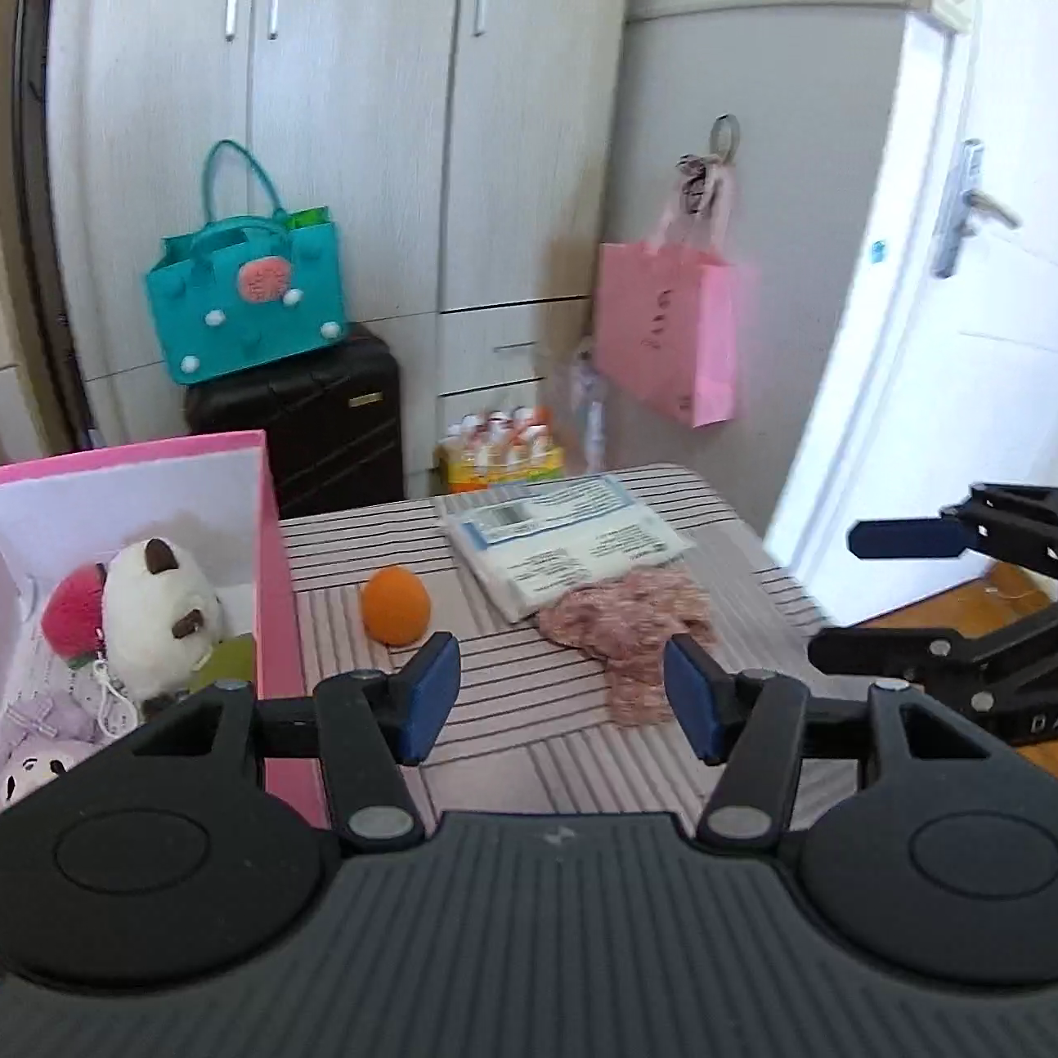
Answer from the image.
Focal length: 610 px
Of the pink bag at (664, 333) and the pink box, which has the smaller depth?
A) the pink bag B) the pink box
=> B
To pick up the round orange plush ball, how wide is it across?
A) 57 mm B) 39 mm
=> B
